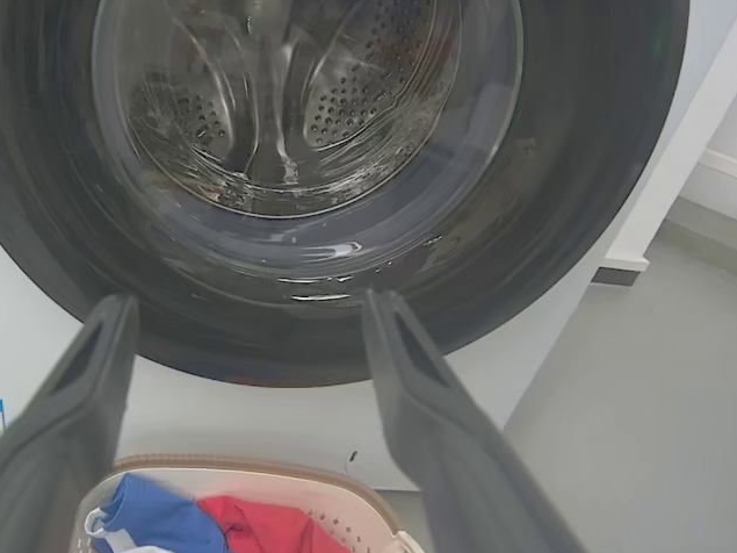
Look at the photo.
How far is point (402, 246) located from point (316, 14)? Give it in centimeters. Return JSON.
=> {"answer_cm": 19.5}
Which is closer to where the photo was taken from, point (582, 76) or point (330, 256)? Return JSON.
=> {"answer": "point (582, 76)"}
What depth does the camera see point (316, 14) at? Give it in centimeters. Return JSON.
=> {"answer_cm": 41.7}
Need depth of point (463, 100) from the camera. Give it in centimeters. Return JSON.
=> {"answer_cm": 46.2}
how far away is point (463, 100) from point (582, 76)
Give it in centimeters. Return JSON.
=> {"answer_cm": 8.6}
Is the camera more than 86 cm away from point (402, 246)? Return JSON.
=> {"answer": false}
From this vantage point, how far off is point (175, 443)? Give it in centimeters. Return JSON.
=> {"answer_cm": 58.3}
